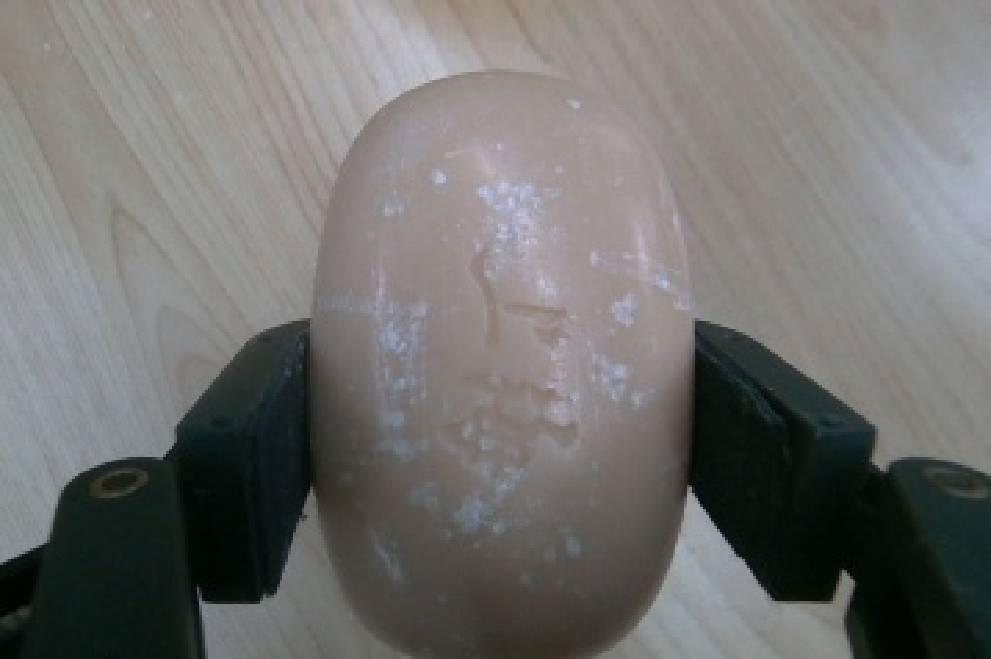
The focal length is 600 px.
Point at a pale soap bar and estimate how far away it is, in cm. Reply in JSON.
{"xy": [502, 325], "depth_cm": 7.0}
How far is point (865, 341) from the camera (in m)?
0.169
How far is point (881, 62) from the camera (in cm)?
17.9
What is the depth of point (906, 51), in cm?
17.9
